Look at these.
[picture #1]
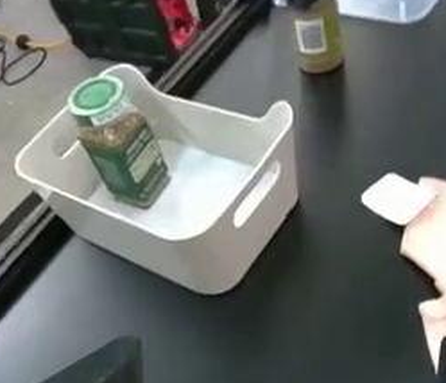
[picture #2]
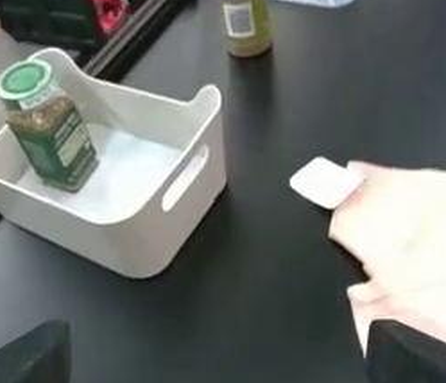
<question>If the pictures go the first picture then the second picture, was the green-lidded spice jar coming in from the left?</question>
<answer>no</answer>
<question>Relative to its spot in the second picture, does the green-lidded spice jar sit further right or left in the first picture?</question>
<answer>right</answer>
